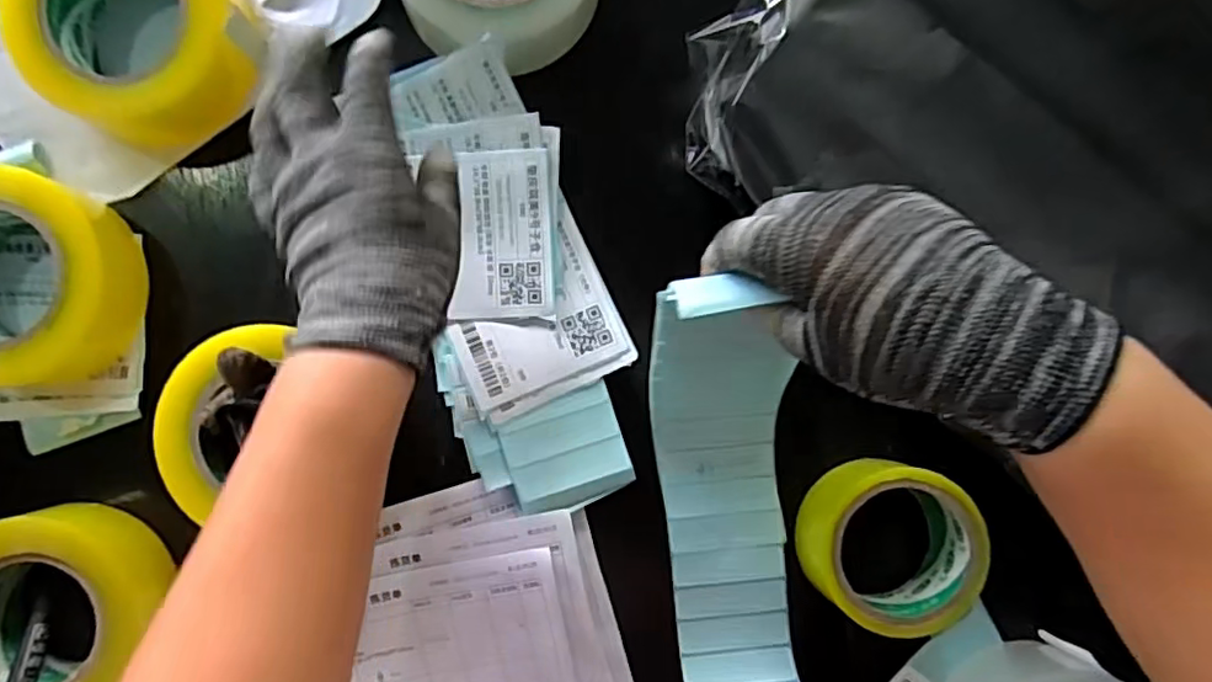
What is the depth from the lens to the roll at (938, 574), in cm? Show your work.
Edge pixels: (794, 548), (990, 548)
Real span across the view ≈ 12.0 cm
Apparent span = 990 − 794 = 196 px
Focal length ≈ 700 px
Distance = focal length × real span ÷ apparent span = 700 × 12.0 ÷ 196 = 42.9 cm
